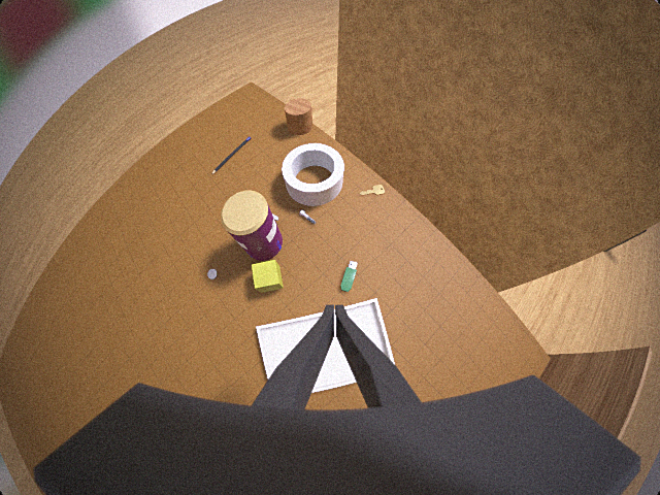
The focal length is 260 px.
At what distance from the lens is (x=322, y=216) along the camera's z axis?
17.55 inches

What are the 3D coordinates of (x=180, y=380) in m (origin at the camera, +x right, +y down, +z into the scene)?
(-0.256, 0.228, 0.345)

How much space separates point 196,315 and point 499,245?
2.996 feet

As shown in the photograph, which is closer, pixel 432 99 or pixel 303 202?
pixel 303 202

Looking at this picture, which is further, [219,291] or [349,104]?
[349,104]

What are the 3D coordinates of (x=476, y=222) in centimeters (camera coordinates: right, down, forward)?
(51.5, -8.8, 79.0)

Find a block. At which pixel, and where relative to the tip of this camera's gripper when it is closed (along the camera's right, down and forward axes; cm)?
(267,276), offset (-9.6, 0.0, 20.8)

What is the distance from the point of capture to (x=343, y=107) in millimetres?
931

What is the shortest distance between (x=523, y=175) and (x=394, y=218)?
425 millimetres

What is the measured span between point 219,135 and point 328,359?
0.524 meters

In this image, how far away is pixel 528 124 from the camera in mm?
415

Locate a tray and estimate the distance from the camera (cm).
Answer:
(335,363), 36.1 cm

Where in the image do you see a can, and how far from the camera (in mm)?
[252, 225], 306 mm

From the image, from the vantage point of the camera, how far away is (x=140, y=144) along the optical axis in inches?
52.98

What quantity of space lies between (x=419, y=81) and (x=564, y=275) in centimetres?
137.7

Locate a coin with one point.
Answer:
[212, 273]

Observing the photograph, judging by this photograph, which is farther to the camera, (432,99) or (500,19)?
(432,99)

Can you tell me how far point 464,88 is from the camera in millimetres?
491

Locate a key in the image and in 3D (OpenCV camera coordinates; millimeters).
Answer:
(374, 190), at (83, -106, 461)

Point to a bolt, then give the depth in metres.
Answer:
(305, 216), 0.437 metres

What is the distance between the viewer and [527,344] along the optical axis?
0.362 m

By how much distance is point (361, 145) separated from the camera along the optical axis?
1.037m

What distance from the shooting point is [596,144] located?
29.0 centimetres
